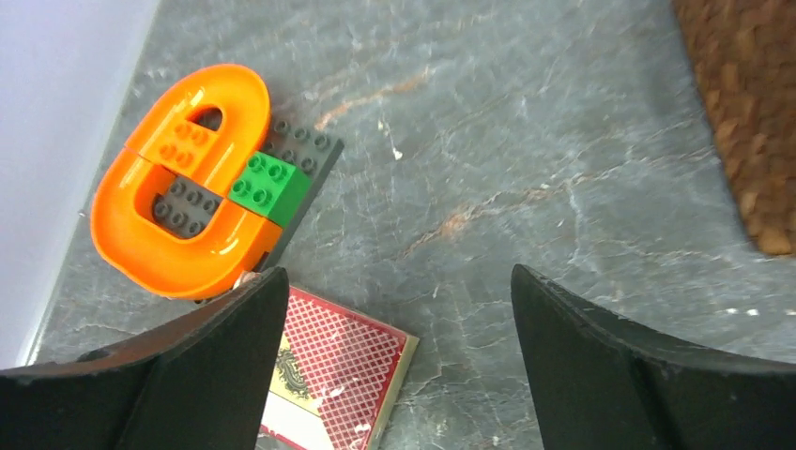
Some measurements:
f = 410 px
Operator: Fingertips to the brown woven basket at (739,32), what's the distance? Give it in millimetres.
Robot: 170 mm
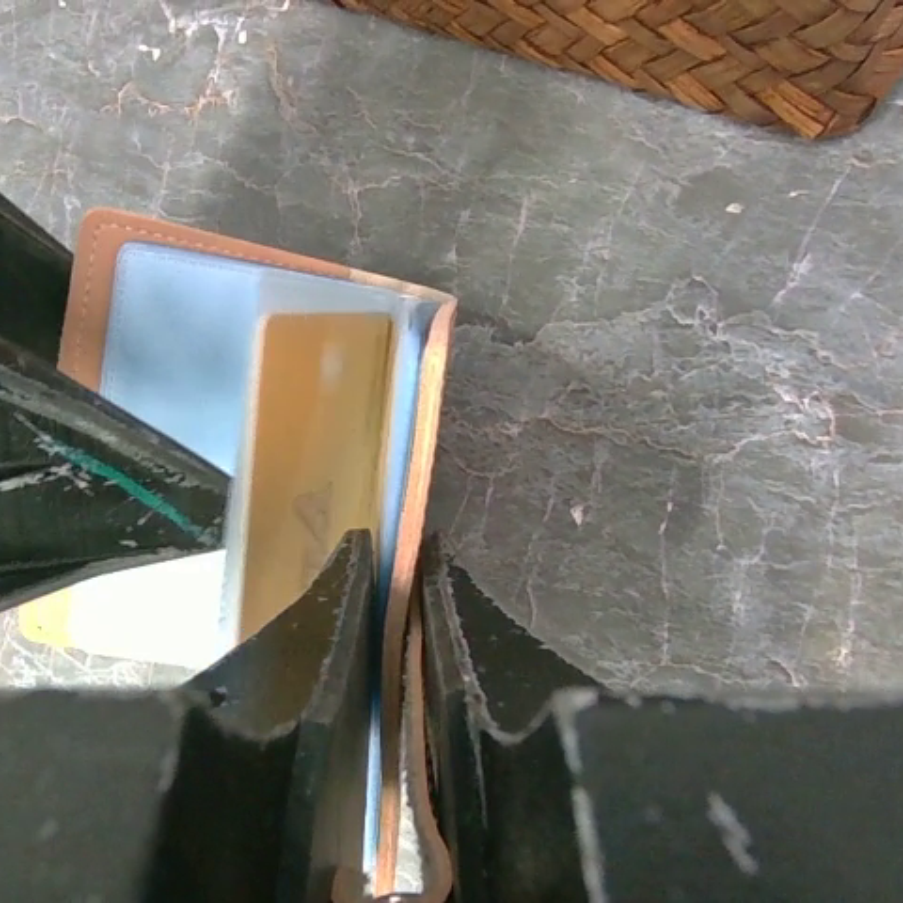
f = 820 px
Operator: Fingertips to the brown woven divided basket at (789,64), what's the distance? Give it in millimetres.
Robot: 115 mm
